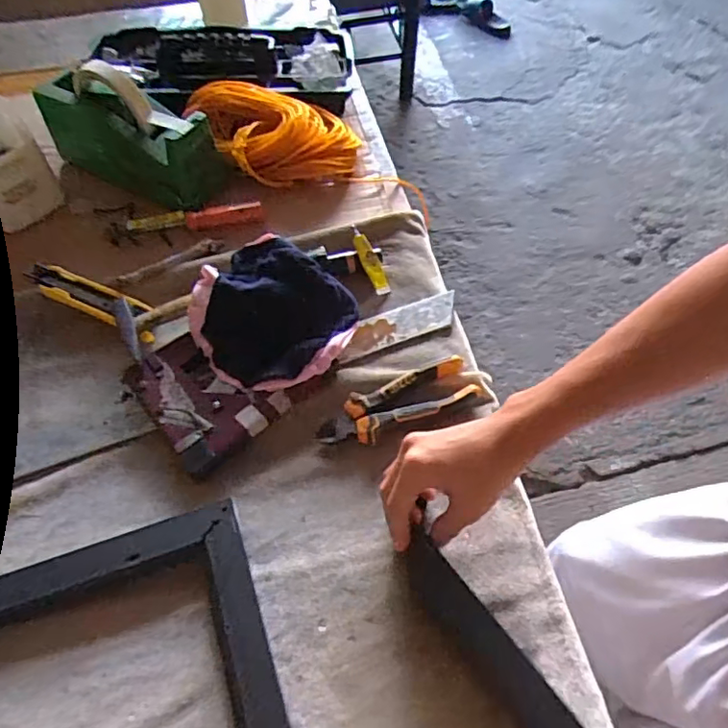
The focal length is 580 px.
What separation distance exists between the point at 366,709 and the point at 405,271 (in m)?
0.41

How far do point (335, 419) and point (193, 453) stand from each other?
12.6 centimetres

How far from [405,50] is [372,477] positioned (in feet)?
6.80

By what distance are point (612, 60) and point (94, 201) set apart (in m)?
2.38

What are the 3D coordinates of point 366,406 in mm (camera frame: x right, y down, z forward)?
(2, 39, 526)

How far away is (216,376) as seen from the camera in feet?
1.74

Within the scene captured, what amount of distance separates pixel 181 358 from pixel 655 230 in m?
1.76

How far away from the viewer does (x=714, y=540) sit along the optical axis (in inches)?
16.89

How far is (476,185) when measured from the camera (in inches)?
76.81

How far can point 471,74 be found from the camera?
2.24 meters

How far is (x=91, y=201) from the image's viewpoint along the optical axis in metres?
0.69

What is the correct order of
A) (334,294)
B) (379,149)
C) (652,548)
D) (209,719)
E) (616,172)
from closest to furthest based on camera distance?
1. (209,719)
2. (652,548)
3. (334,294)
4. (379,149)
5. (616,172)

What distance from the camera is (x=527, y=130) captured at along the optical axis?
2101 millimetres

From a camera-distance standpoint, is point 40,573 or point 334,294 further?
point 334,294

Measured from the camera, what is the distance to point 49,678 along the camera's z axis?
16.46 inches

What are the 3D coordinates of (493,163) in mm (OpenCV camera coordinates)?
(446, -692, 2013)

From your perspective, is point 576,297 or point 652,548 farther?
point 576,297

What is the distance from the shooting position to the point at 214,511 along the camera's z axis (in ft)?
1.53

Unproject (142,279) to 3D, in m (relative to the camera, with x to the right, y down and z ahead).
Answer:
(-0.229, -0.088, 0.601)

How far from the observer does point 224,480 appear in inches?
19.47

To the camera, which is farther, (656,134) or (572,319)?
(656,134)

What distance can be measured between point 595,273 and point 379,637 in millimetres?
1554

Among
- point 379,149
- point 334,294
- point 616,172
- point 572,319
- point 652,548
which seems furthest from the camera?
point 616,172
